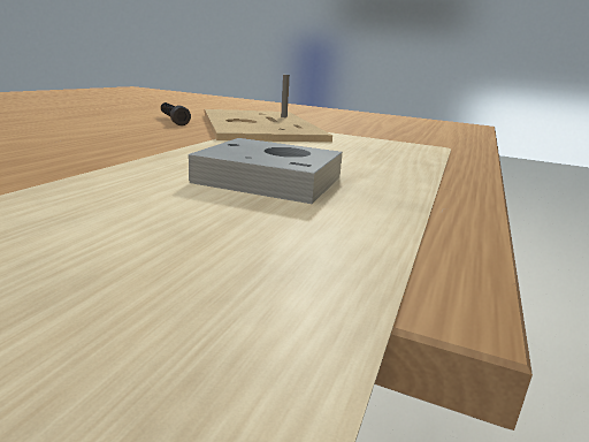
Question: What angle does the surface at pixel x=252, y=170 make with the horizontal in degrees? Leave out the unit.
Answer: 89

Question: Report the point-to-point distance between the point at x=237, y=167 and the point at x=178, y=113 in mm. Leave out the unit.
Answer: 295

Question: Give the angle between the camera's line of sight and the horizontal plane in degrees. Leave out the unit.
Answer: 21

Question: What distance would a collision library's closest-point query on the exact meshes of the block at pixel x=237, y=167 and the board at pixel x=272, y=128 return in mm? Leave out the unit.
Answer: 100

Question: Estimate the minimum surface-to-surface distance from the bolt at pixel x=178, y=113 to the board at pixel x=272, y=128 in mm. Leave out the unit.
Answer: 24

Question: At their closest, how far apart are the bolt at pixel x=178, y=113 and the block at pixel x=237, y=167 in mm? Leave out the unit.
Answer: 206

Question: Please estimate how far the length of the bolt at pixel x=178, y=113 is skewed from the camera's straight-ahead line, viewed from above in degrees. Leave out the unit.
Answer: 31

